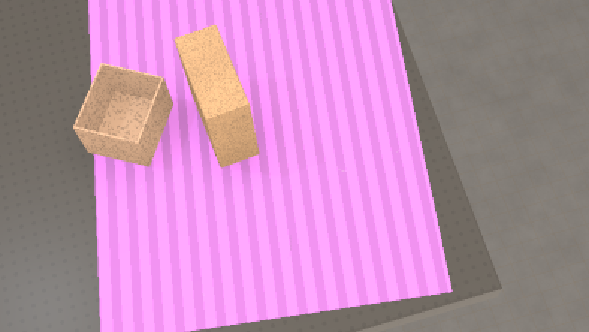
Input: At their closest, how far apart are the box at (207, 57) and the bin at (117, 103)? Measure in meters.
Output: 0.02 meters.
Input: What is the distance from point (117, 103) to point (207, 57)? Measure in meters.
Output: 0.13 meters.
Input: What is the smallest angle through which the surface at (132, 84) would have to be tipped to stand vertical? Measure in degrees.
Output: 0°.
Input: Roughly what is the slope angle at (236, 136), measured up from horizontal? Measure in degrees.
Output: 90°.
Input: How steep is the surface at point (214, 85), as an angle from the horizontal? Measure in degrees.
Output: 0°.
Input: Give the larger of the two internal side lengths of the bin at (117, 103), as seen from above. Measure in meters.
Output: 0.06 meters.
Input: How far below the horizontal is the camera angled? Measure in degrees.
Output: 66°.
